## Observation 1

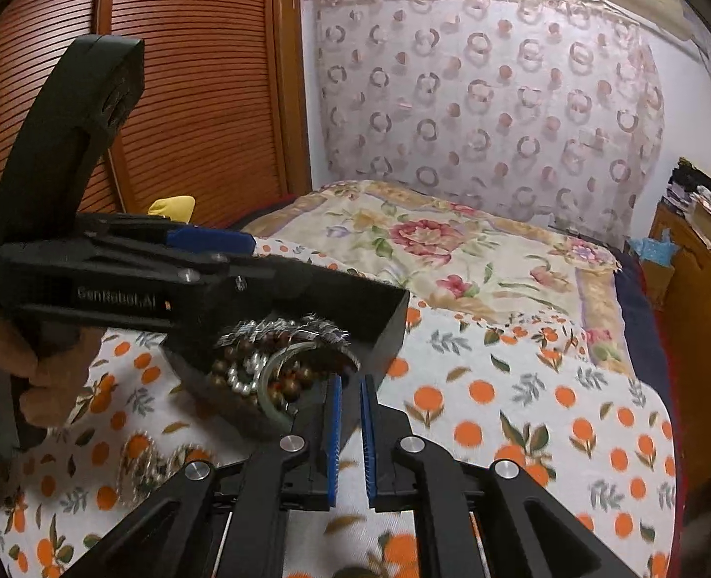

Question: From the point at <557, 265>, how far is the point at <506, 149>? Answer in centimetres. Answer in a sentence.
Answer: A string stretched from the point at <557, 265> to the point at <506, 149> would measure 106.1 cm.

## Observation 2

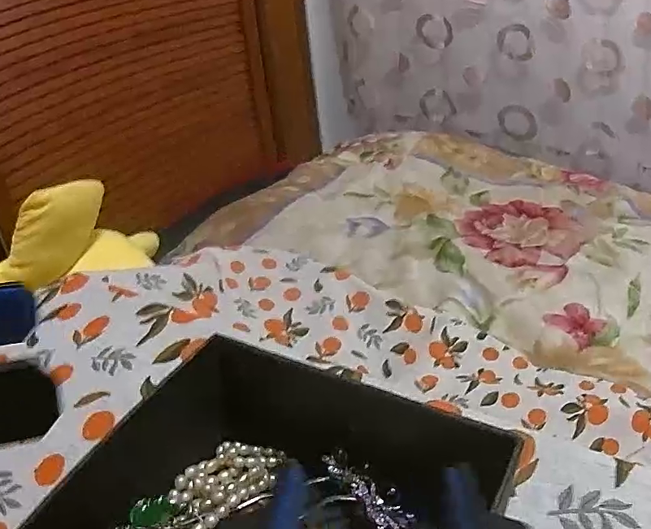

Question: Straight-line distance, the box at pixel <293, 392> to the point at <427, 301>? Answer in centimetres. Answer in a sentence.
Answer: The straight-line distance between the box at pixel <293, 392> and the point at <427, 301> is 59.7 cm.

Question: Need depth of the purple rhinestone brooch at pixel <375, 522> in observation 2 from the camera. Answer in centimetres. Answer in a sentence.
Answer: The purple rhinestone brooch at pixel <375, 522> in observation 2 has a depth from the camera of 15.5 cm.

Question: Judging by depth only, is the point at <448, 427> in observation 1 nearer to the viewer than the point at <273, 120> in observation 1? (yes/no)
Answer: yes

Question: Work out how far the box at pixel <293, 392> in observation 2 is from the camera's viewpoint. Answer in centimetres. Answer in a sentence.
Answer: The z-distance from the camera to the box at pixel <293, 392> in observation 2 is 18.2 cm.

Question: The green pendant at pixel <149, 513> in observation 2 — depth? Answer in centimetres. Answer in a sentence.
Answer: The estimated depth of the green pendant at pixel <149, 513> in observation 2 from the camera is 16.4 cm.

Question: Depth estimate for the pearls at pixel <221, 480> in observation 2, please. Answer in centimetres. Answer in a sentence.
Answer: By my estimate, the pearls at pixel <221, 480> in observation 2 is 18.1 cm from the camera.

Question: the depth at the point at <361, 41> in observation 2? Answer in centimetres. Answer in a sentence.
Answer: The range from the camera to the point at <361, 41> in observation 2 is 201.1 cm.

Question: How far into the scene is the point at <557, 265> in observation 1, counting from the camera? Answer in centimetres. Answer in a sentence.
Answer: The depth of the point at <557, 265> in observation 1 is 87.8 cm.

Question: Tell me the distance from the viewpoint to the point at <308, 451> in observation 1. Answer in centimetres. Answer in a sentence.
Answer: The scene depth at the point at <308, 451> in observation 1 is 7.5 cm.

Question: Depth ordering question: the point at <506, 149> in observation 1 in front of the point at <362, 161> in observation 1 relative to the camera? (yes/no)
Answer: yes

